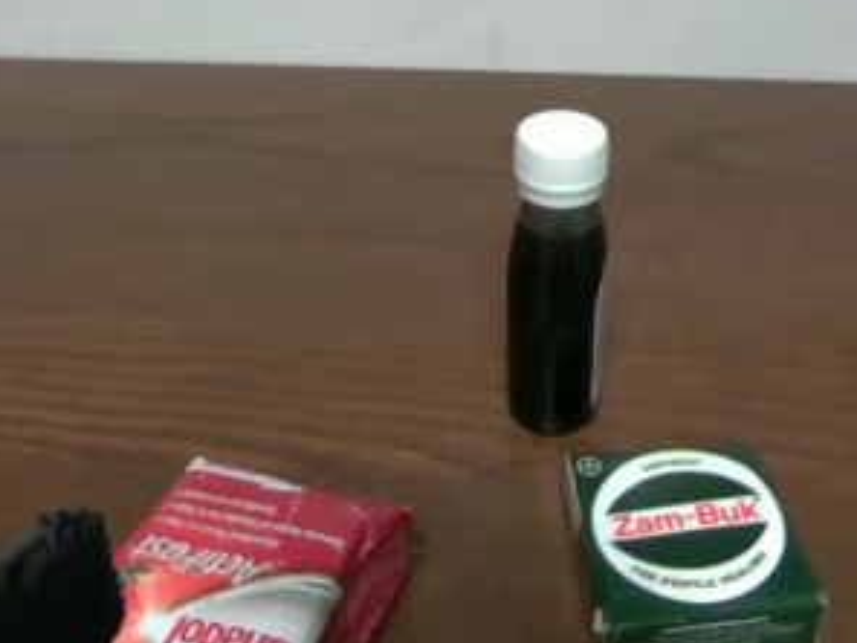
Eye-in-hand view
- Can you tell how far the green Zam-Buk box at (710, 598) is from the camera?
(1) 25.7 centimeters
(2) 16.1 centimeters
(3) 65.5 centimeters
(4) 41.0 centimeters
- 1
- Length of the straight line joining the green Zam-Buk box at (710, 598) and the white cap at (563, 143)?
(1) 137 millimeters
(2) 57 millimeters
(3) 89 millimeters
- 1
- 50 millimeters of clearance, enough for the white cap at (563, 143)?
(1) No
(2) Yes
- 2
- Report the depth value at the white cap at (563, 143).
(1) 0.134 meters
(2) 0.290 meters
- 2
